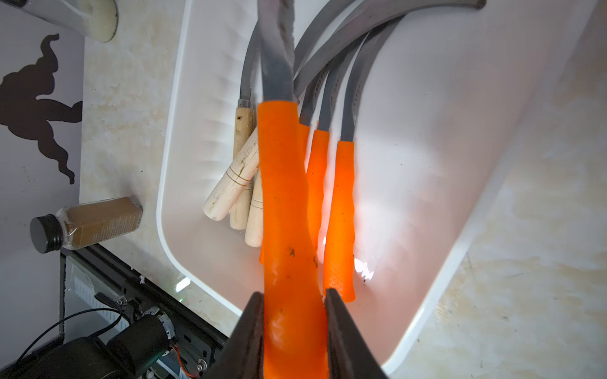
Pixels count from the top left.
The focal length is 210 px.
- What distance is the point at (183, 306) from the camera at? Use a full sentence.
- In this image, the depth of the point at (183, 306) is roughly 0.332 metres.
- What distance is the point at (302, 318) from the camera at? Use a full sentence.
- In this image, the depth of the point at (302, 318) is roughly 0.075 metres.
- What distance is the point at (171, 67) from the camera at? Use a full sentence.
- In this image, the depth of the point at (171, 67) is roughly 0.291 metres.
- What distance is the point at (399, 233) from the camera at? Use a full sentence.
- In this image, the depth of the point at (399, 233) is roughly 0.200 metres.
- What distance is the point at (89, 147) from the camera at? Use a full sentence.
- In this image, the depth of the point at (89, 147) is roughly 0.379 metres.
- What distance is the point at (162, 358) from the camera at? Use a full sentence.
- In this image, the depth of the point at (162, 358) is roughly 0.338 metres.
